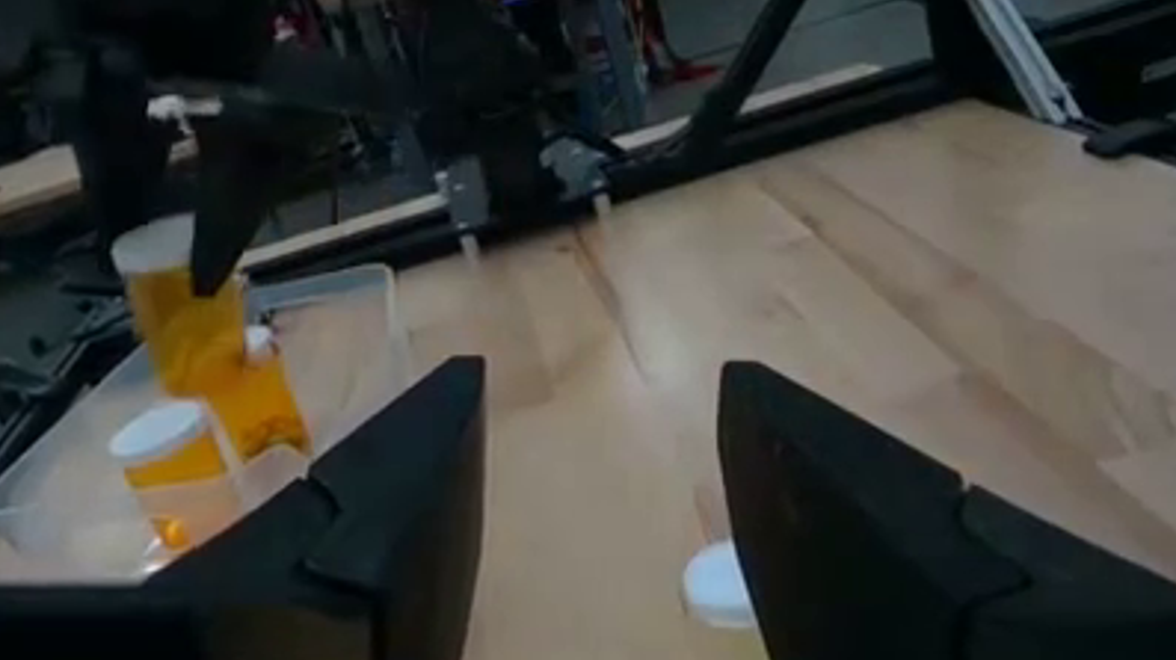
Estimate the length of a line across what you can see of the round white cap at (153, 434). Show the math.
Physical size ~ 4.3 cm
Edges: (113, 455), (203, 410)
Size in the image = sqrt((203 - 113)**2 + (455 - 410)**2) = 101 px
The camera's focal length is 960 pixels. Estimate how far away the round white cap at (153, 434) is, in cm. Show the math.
Depth = focal length * physical size / size in the image = 960 * 4.3 / 101 = 40.9 cm
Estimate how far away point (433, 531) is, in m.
0.074
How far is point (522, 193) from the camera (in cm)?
76.1
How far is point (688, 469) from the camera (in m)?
0.425
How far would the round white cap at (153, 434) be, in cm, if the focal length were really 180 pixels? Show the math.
Depth = focal length * physical size / size in the image = 180 * 4.3 / 101 = 7.7 cm
